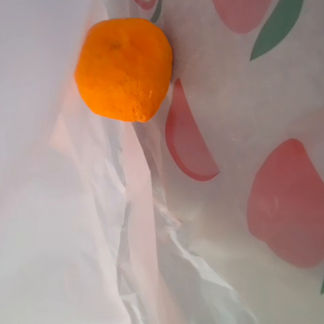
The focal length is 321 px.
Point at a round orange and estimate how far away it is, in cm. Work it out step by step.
Pixel: (124, 69)
Edges: (79, 57), (170, 79)
Span in the image = √((170 − 79)² + (79 − 57)²) = 94 px
Real span ≈ 5.3 cm
Distance = focal length × real span ÷ span in the image = 321 × 5.3 ÷ 94 = 18.1 cm
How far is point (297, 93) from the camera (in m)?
0.135
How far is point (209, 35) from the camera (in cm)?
16.4
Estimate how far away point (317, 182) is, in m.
0.144
